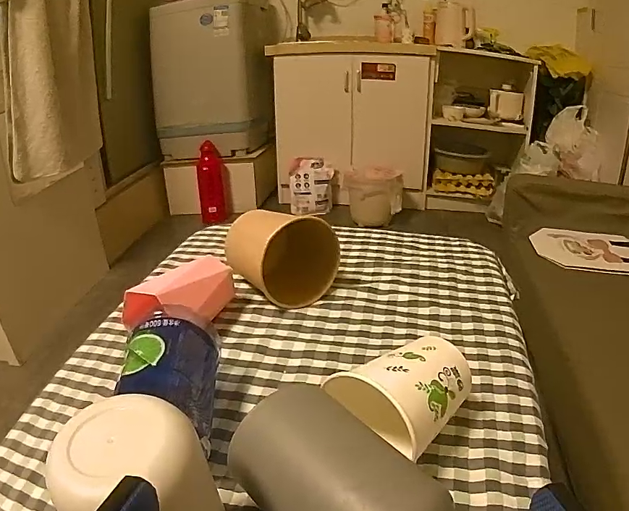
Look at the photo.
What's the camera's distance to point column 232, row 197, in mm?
about 2137 millimeters
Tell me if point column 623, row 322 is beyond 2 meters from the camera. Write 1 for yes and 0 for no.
0
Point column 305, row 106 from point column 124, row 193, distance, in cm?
about 89.3 centimeters
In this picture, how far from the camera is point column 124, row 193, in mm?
about 1843 millimeters
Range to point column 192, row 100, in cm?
about 195.6 centimeters
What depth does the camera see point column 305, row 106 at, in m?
about 2.005 meters
